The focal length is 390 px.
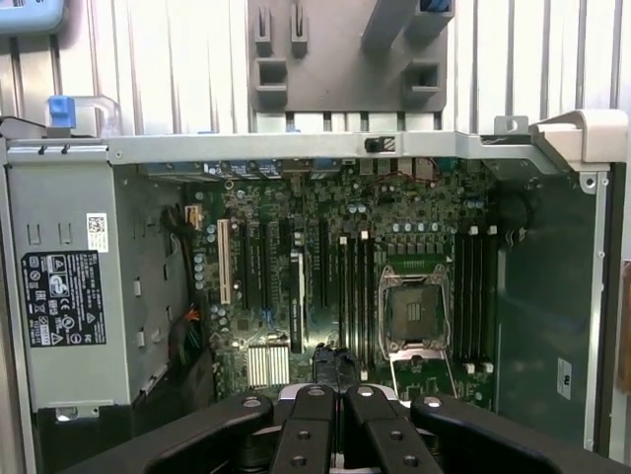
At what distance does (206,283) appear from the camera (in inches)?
15.73

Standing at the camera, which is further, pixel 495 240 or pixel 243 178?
pixel 495 240

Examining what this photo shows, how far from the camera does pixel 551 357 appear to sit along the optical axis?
1.065ft

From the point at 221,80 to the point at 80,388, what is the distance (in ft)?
1.02

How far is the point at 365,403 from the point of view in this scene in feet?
0.34

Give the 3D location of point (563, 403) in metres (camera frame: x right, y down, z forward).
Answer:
(0.200, 0.130, 0.309)

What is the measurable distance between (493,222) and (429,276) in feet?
0.29

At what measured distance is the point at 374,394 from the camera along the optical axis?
0.362 feet

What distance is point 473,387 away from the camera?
42.7cm

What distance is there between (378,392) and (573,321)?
0.833 feet

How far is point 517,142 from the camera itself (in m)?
0.27

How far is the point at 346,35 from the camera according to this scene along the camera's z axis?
40.1 cm

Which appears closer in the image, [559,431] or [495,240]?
[559,431]

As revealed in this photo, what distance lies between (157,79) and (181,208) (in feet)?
0.46

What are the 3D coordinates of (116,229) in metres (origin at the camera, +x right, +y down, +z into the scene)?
(-0.129, -0.008, 0.252)

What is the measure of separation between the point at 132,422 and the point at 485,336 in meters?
0.35

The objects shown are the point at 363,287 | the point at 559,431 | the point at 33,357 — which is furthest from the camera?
the point at 363,287

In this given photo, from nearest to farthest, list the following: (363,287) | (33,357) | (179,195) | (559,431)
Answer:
(33,357) → (559,431) → (179,195) → (363,287)

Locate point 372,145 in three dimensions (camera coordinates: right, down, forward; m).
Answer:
(0.037, -0.061, 0.247)

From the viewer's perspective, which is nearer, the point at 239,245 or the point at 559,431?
the point at 559,431

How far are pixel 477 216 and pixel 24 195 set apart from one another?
1.286 feet

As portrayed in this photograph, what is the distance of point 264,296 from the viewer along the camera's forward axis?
406 millimetres

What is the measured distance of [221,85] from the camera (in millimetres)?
404
